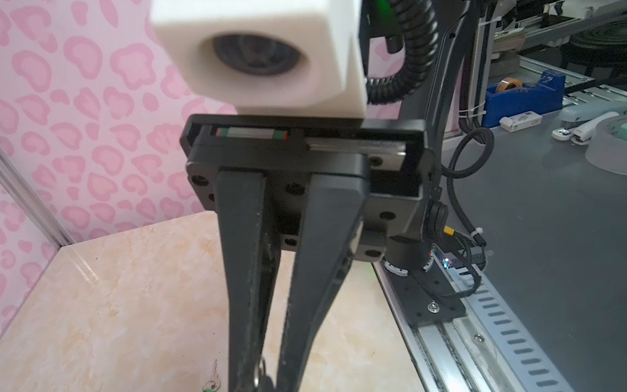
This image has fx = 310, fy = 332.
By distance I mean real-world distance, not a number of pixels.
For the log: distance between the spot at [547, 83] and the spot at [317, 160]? Roughly 79.4 centimeters.
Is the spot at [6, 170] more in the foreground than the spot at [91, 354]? Nope.
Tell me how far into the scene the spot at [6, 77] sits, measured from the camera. Roughly 51.5 centimeters.
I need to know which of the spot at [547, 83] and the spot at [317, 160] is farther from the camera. The spot at [547, 83].
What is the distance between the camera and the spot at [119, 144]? Roughly 63.2 centimeters.
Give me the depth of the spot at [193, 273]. Roughly 53.7 centimeters.
